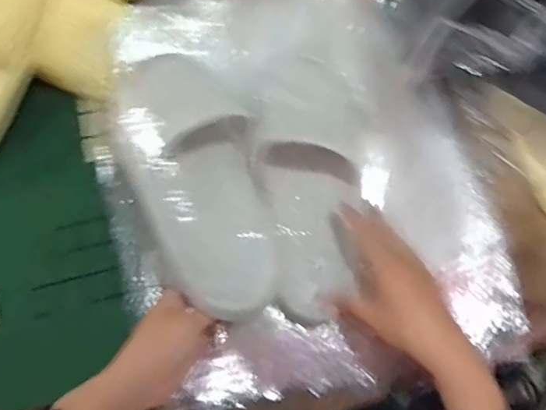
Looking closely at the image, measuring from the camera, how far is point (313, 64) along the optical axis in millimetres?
526

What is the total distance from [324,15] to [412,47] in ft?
0.341

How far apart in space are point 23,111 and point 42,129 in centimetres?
2.8

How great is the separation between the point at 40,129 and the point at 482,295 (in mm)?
519

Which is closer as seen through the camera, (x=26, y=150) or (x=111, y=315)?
(x=111, y=315)

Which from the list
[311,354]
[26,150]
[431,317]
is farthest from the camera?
[26,150]

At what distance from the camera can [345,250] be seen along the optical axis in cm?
46.0

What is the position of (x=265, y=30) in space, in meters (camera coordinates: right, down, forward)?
(-0.006, -0.191, 0.546)

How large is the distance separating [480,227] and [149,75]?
35.9cm

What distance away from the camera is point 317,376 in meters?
0.483

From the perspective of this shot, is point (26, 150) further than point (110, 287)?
Yes

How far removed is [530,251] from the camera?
1.633 ft

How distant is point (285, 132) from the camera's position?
0.505 m

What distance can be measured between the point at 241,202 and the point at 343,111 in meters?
0.148

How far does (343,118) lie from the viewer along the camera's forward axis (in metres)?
0.519

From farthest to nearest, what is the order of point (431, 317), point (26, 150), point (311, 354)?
point (26, 150)
point (311, 354)
point (431, 317)

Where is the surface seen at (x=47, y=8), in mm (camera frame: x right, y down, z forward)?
(-229, -205, 547)

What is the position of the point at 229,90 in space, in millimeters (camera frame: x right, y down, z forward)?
(-41, -116, 511)

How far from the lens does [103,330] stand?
1.711 ft

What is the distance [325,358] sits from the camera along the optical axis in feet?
1.578

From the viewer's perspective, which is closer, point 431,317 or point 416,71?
point 431,317

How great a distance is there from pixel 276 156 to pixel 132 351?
20.6 centimetres

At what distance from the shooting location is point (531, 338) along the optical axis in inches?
18.27
